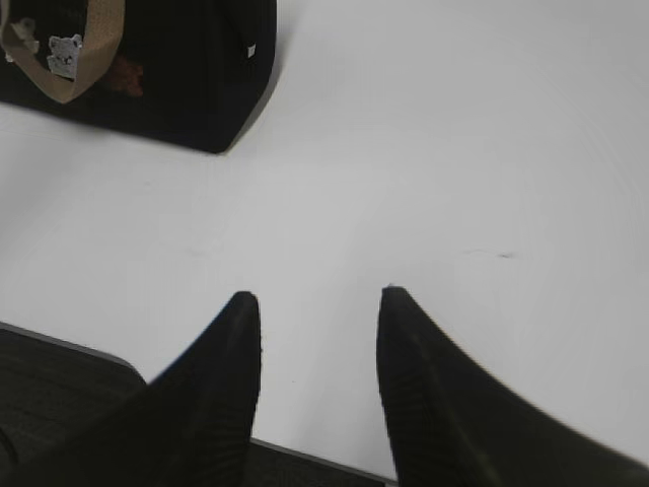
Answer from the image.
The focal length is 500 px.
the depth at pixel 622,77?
50.3 centimeters
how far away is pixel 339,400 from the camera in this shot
32.4 centimeters
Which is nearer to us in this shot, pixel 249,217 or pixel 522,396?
pixel 522,396
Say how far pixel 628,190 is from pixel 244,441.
43.0 centimeters
